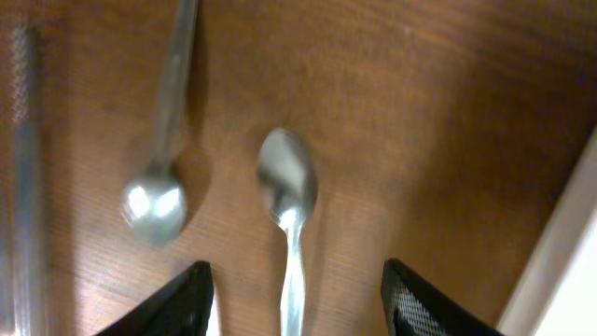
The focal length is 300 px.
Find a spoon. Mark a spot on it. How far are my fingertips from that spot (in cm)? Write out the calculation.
Where the fingertips would meet: at (296, 275), depth ≈ 9.5 cm
Spoon: at (284, 171), depth ≈ 14.1 cm
Ahead = object depth - fingertip depth = 14.1 - 9.5 = 4.6 cm
Right of the fingertips ≈ -0.6 cm
Down from the fingertips ≈ -3.3 cm
Total distance = √(ahead² + right² + down²) = √(4.6² + (-0.6)² + (-3.3)²) = 5.7 cm
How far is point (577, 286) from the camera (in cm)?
14.1
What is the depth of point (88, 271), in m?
0.156
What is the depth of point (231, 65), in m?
0.140
